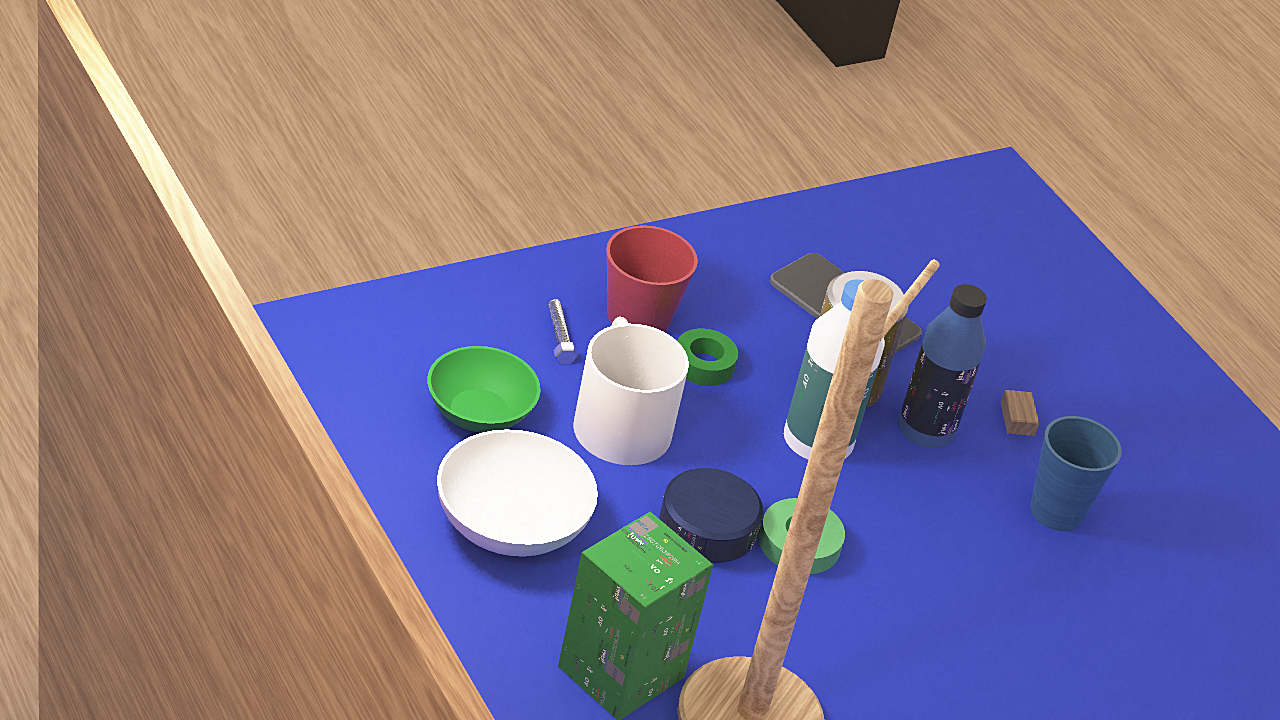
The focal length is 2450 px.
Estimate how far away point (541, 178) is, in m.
3.54
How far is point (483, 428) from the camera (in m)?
2.10
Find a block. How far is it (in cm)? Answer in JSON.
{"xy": [1019, 413], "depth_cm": 224.1}
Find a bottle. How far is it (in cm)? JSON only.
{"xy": [945, 371], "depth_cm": 215.2}
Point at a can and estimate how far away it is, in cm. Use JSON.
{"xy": [713, 512], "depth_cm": 205.6}
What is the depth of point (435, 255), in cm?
337.1
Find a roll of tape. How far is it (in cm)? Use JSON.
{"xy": [713, 348], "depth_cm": 225.3}
